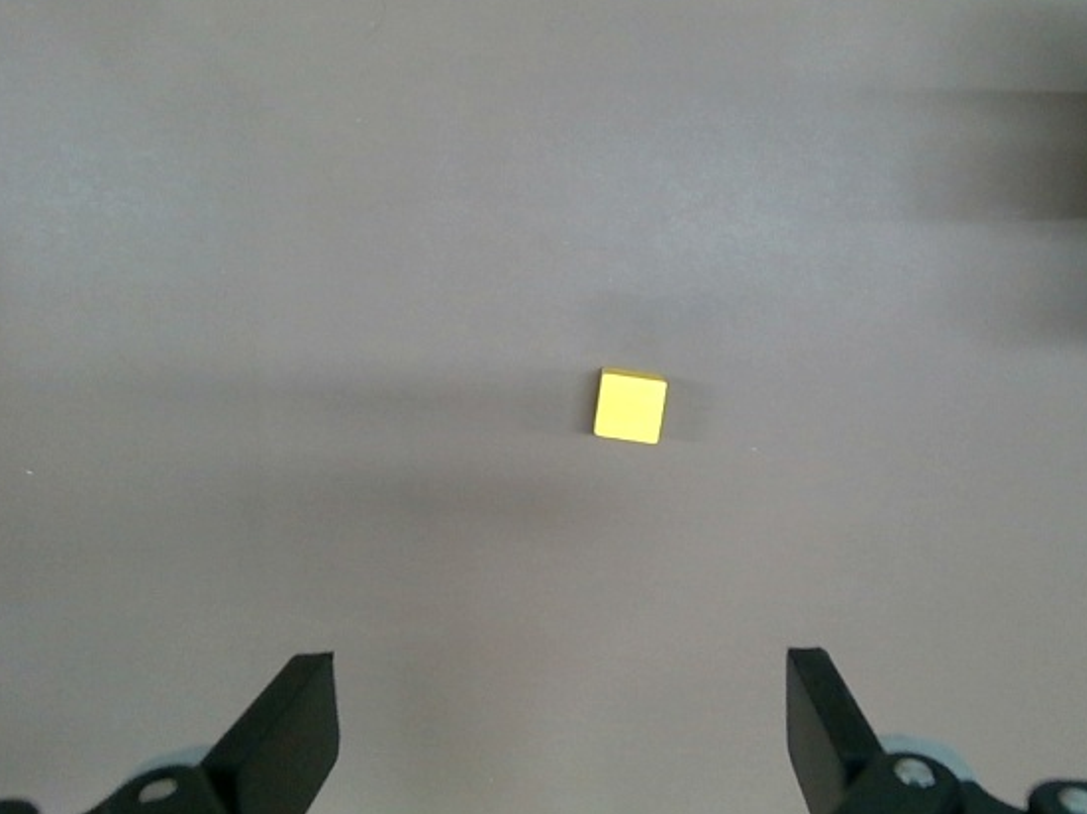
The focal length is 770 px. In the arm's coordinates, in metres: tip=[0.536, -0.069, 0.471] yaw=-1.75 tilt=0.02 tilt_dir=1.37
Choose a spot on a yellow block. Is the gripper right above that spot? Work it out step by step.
Yellow block: at (630, 407)
Going straight down, the gripper lands at: (606, 398)
Error right in the image ≈ 0.018 m
Error up in the image ≈ -0.006 m
Image right, in the arm's axes = (cos(yaw), sin(yaw)) = (cos(-1.75), sin(-1.75)) = (-0.178, -0.984)
Image up, in the arm's axes = (-sin(yaw), cos(yaw)) = (0.984, -0.178)
Move = error right × image right + error up × image up = 0.018 × (-0.178, -0.984) + (-0.006) × (0.984, -0.178) = (-0.009, -0.017) m
Target = tip + move = (0.536, -0.069) + (-0.009, -0.017) = (0.527, -0.086) m
Distance to move = √((-0.009)² + (-0.017)²) = 0.019 m
Lined up (within 0.02 m)? 0.019 < 0.02, so yes
